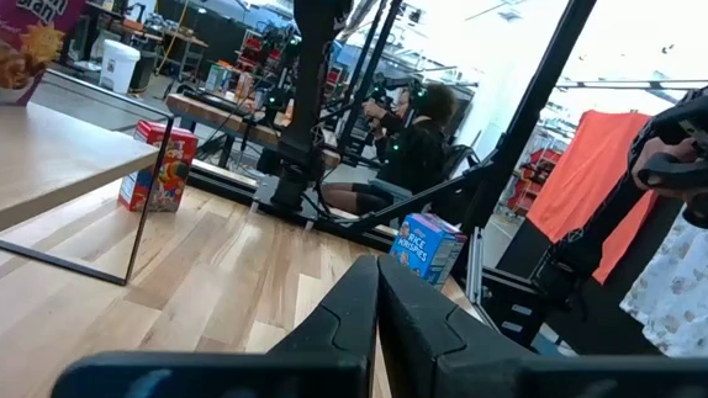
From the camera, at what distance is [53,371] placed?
10.86 inches

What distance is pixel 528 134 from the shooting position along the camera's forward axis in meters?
0.74

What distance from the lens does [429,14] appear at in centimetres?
468.9

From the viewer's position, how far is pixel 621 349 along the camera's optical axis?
7.985 feet

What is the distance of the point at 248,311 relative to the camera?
0.44m

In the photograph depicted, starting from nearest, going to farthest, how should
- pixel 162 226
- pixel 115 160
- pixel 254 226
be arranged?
pixel 115 160, pixel 162 226, pixel 254 226

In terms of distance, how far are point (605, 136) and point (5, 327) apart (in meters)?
3.55

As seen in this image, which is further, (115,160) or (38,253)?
(38,253)

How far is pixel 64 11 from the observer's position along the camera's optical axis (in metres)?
0.32

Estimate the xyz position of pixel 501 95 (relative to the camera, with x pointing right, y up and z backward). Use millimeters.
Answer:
(1736, 1223, -4767)

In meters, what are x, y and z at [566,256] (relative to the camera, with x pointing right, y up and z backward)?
(0.442, -0.121, -0.836)

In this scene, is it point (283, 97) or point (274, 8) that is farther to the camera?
point (274, 8)

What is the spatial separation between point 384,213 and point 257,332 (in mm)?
419

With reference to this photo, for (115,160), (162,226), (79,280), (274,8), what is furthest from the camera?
(274,8)

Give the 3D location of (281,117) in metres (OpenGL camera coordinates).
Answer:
(-0.364, 0.409, -2.009)

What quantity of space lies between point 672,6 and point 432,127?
2.53 m

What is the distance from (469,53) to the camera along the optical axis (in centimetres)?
479.7

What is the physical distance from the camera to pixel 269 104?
1.91m

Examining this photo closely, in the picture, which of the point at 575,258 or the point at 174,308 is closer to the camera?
the point at 174,308

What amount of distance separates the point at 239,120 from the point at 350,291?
1.73 metres

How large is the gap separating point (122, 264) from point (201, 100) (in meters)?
1.50

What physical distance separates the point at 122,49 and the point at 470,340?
214.00 inches

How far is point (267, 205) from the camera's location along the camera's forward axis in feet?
2.41
